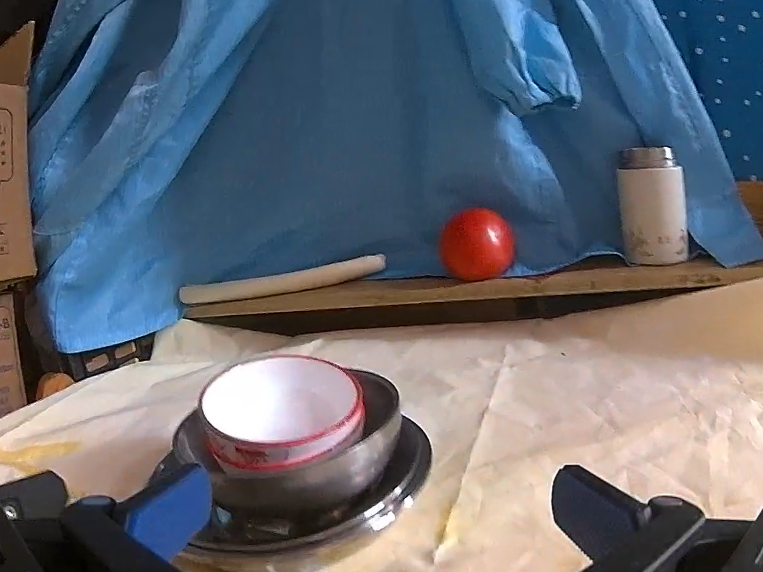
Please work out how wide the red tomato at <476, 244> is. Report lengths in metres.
0.069 metres
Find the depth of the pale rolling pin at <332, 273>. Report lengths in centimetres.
56.5 centimetres
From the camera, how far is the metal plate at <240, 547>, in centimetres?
22.1 centimetres
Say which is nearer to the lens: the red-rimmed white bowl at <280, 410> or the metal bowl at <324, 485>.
the metal bowl
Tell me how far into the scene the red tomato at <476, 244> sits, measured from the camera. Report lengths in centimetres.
47.5 centimetres
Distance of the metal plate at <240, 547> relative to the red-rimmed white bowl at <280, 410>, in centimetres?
7.9 centimetres
